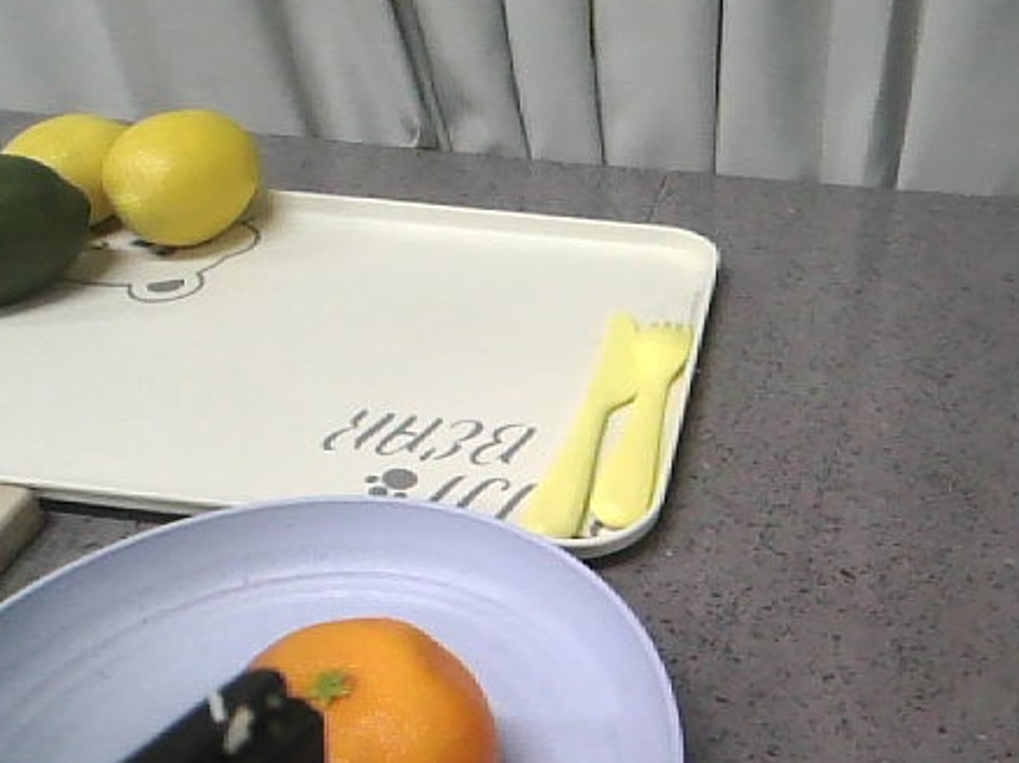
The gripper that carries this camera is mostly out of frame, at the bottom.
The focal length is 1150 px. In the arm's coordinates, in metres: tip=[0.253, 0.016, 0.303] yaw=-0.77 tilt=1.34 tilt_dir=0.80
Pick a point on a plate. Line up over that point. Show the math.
Plate: pixel (80, 666)
Going straight down, the gripper lands: below the image
Error right in the image: about -0.190 m
Error up in the image: about 0.180 m
Image right, in the arm's axes = (cos(yaw), sin(yaw)) = (cos(-0.77), sin(-0.77)) = (0.718, -0.696)
Image up, in the arm's axes = (-sin(yaw), cos(yaw)) = (0.696, 0.718)
Move = error right * image right + error up * image up = -0.190 * (0.718, -0.696) + 0.180 * (0.696, 0.718) = (-0.011, 0.261) m
Goal = tip + move = (0.253, 0.016) + (-0.011, 0.261) = (0.242, 0.277) m
Distance to move = sqrt((-0.011)^2 + 0.261^2) = 0.261 m
Lined up before the move (within 0.02 m)? 0.261 >= 0.02, so no
